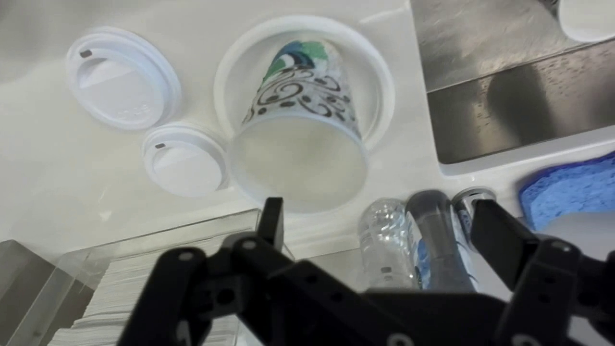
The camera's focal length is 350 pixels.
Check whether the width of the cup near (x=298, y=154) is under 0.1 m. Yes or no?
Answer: yes
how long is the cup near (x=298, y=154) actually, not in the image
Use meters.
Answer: about 0.109 m
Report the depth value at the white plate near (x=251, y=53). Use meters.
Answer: about 0.271 m
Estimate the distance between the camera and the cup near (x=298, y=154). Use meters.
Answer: about 0.203 m
